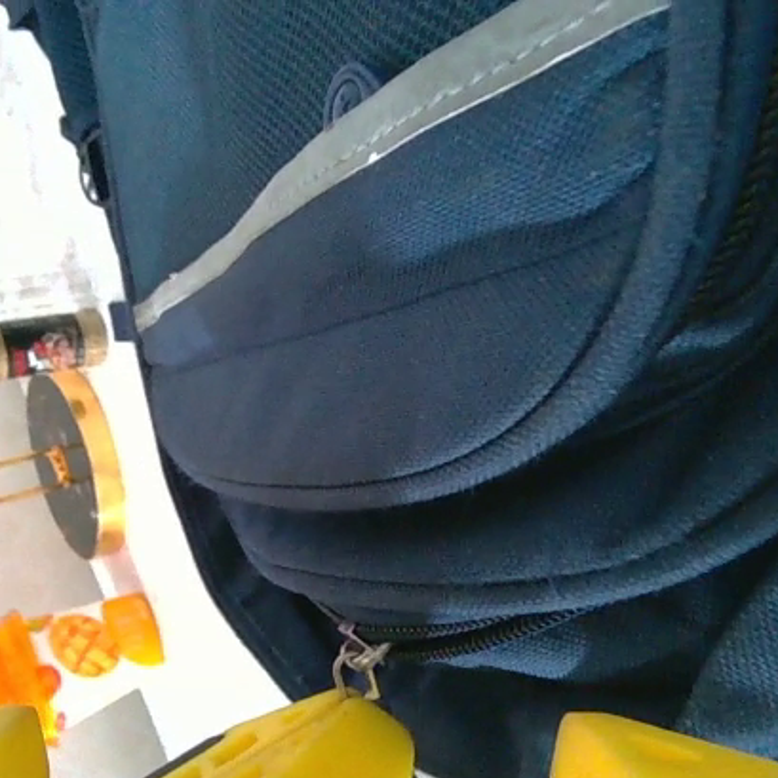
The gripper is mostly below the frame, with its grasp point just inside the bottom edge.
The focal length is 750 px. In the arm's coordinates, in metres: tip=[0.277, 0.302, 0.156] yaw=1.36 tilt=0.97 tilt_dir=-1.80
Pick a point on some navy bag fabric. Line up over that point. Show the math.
Navy bag fabric: at (527, 379)
Where the gripper would land: (551, 624)
Offset right in the picture ≈ -0.004 m
Offset up in the picture ≈ 0.041 m
Picture right, in the arm's axes = (cos(yaw), sin(yaw)) = (cos(1.36), sin(1.36)) = (0.209, 0.978)
Picture up, in the arm's axes = (-sin(yaw), cos(yaw)) = (-0.978, 0.209)
Move = offset right × picture right + offset up × picture up = -0.004 × (0.209, 0.978) + 0.041 × (-0.978, 0.209) = (-0.041, 0.005) m
Goal = tip + move = (0.277, 0.302) + (-0.041, 0.005) = (0.236, 0.307) m
Distance to move = √((-0.041)² + 0.005²) = 0.041 m
Lined up already (within 0.02 m)? 0.041 ≥ 0.02, so no
